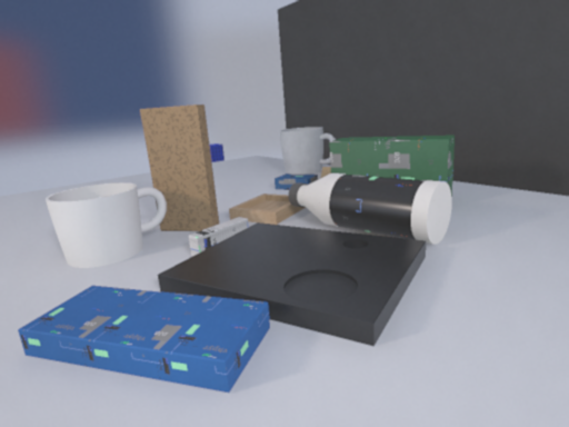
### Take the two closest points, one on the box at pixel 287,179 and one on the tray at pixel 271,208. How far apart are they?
8.8 centimeters

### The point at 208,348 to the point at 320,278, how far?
11.4 centimeters

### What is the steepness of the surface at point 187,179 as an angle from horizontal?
90 degrees

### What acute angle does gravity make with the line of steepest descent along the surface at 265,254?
90 degrees

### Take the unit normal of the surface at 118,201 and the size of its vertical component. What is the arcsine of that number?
2 degrees

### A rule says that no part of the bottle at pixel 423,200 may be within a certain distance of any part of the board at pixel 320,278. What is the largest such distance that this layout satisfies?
1.2 centimeters

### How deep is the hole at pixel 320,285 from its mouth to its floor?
0.3 centimeters

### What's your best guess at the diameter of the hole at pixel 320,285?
5.3 centimeters

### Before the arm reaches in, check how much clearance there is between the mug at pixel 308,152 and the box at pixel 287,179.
8.5 centimeters

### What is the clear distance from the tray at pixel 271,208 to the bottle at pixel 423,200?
0.9 centimeters

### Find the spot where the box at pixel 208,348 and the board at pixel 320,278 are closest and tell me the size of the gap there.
0.9 centimeters

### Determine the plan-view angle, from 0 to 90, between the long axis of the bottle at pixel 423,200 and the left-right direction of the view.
42 degrees

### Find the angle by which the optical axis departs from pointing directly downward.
74 degrees

